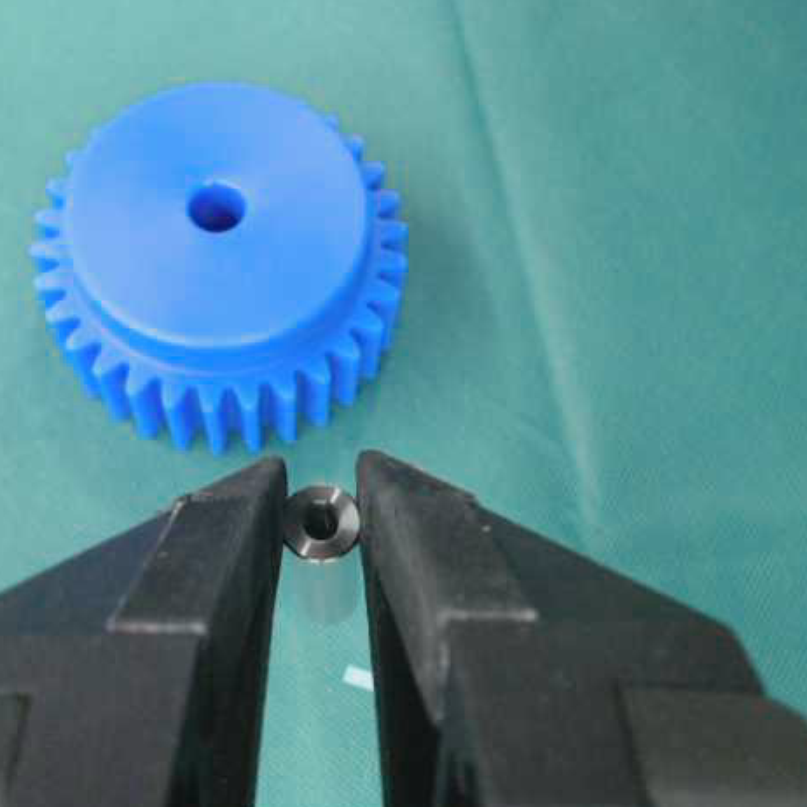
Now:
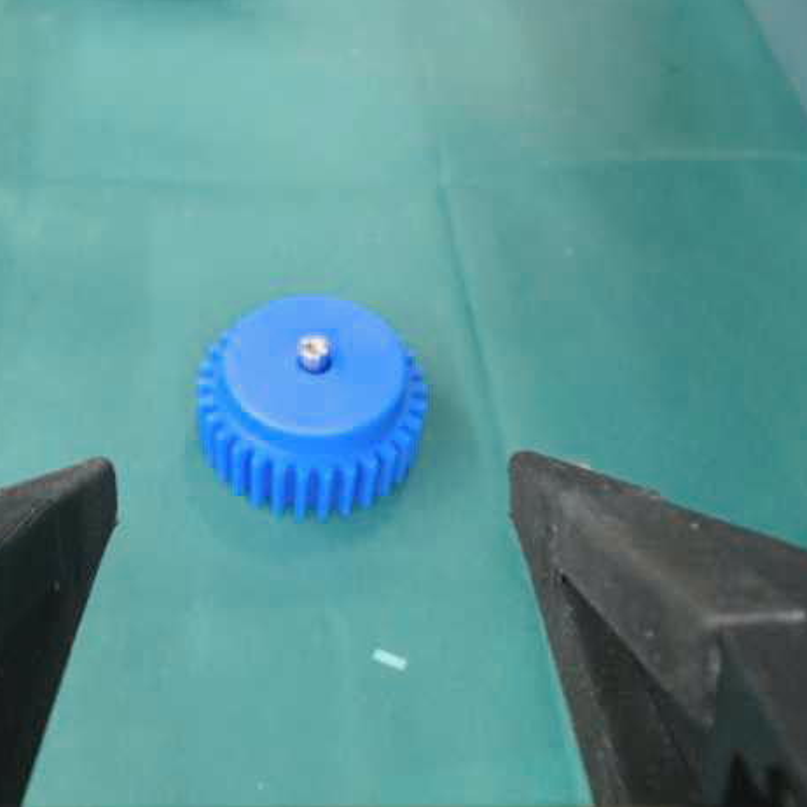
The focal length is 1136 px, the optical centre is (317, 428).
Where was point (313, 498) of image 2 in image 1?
[234, 427]
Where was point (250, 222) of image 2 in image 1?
out of view
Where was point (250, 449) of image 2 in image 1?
[122, 369]
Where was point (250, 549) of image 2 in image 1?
[144, 512]
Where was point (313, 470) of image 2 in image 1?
[227, 393]
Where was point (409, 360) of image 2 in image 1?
[375, 184]
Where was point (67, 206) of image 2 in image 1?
out of view
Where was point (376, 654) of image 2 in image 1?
[347, 674]
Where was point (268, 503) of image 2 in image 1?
[165, 434]
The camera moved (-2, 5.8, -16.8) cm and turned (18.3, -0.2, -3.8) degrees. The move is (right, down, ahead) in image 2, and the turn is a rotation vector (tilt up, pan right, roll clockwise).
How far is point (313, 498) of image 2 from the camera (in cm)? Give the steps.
Match in image 1: (234, 427)
Lens distortion: small
Without the rotation = (234, 427) rotated by (-18.3, 0.2, 3.8) degrees = (222, 796)
Parallax in y = 796 - 498 = 298 px
Pixels from centre = 796 - 428 = 368 px
Depth = (focal length * move down - pixels from centre * move ahead) / parallax = (1136 * 5.8 - 368 * (-16.8)) / 298 = (6588.8 - (-6182.4)) / 298 = 12771.2 / 298 = 42.9 cm
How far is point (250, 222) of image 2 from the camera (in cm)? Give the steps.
Match in image 1: out of view, so can't triangulate
Depth ≈ 52.8 cm
